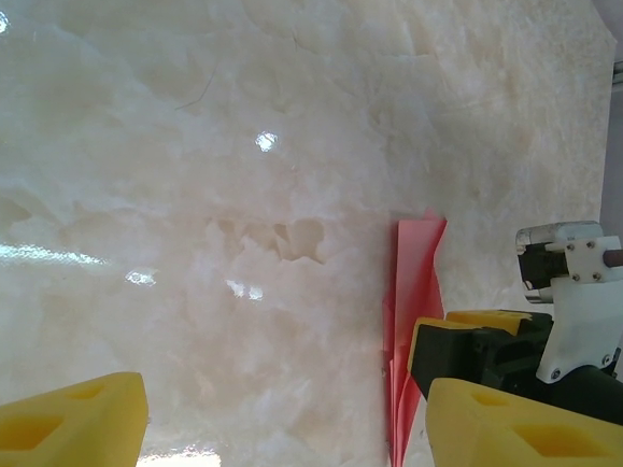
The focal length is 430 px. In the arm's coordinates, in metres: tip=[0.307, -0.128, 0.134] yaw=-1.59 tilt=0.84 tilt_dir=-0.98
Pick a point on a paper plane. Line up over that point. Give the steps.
Paper plane: at (416, 292)
Spot straight below the gripper: (99, 314)
Gap right in the image ≈ 0.237 m
Gap up in the image ≈ -0.009 m, after correcting for the viewing angle (in raw pixels, the point is above the landing spot)
Image right, in the arm's axes = (cos(yaw), sin(yaw)) = (cos(-1.59), sin(-1.59)) = (-0.019, -1.000)
Image up, in the arm's axes = (-sin(yaw), cos(yaw)) = (1.000, -0.019)
Move = gap right × image right + gap up × image up = 0.237 × (-0.019, -1.000) + (-0.009) × (1.000, -0.019) = (-0.014, -0.237) m
New position = tip + move = (0.307, -0.128) + (-0.014, -0.237) = (0.293, -0.365) m
Distance to move = √((-0.014)² + (-0.237)²) = 0.237 m
Already lined up (within 0.02 m)? 0.237 ≥ 0.02, so no
